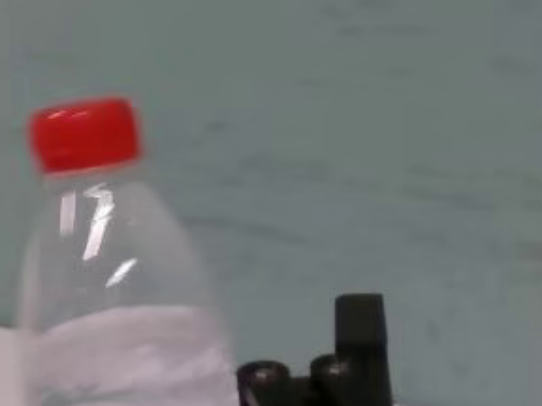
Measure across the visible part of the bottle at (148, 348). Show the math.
True span ≈ 6.3 cm
Edge pixels: (22, 372), (229, 334)
Span in the image = √((229 − 22)² + (372 − 334)²) = 210 px
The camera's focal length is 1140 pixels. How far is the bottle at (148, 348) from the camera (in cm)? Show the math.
Distance from the camera = focal length × true span / span in the image = 1140 × 6.3 / 210 = 34.2 cm
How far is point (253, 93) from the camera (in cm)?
67.5
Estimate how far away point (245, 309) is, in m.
0.728
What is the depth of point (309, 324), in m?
0.694
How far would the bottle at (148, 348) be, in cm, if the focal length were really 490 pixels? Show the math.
Distance from the camera = focal length × true span / span in the image = 490 × 6.3 / 210 = 14.7 cm
